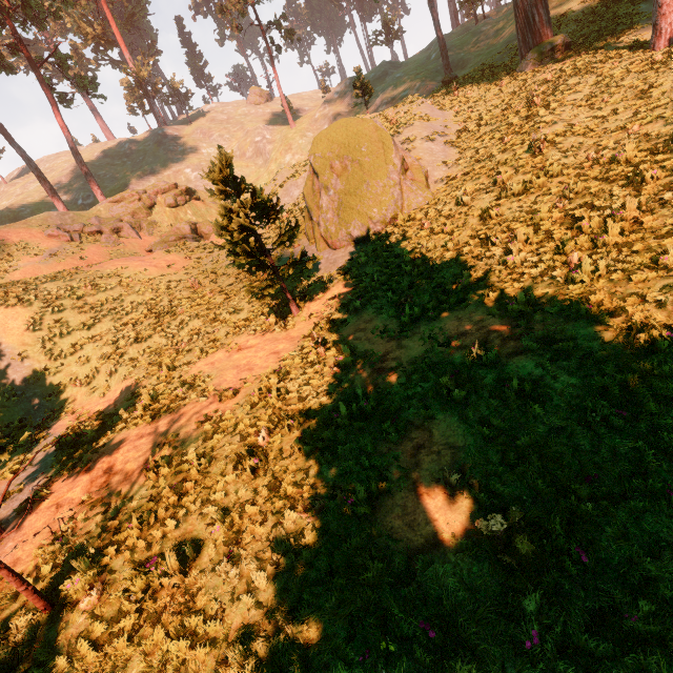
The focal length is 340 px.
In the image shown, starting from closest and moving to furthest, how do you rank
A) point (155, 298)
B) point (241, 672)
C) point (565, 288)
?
point (241, 672) → point (565, 288) → point (155, 298)

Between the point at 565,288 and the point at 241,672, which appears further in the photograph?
the point at 565,288

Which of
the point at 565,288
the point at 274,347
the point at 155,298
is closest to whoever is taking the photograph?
the point at 565,288

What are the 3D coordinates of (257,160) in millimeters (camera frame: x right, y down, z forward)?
(-11170, -24781, 47344)

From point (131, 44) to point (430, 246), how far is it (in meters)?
83.6

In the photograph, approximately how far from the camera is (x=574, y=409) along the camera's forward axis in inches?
199

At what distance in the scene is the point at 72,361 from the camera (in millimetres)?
15711

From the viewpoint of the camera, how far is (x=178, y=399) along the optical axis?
11023 millimetres

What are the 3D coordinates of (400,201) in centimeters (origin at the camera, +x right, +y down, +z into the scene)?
(270, -574, 1429)

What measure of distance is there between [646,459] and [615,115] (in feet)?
47.0

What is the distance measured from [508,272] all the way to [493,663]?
25.4 feet

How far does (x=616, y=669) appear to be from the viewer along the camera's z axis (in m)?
3.18

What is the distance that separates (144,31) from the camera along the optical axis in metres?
67.4

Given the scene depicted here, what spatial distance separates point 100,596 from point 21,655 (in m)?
1.06

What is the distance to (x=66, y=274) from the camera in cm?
1861

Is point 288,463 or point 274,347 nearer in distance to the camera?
point 288,463

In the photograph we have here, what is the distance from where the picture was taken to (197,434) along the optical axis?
28.0 feet

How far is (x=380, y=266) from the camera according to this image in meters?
12.8

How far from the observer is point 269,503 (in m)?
5.91

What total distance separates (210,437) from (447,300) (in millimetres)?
6982

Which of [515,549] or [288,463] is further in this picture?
[288,463]

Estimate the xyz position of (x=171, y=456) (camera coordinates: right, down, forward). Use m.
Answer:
(-3.93, 2.87, 8.03)

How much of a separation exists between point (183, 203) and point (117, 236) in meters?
7.94
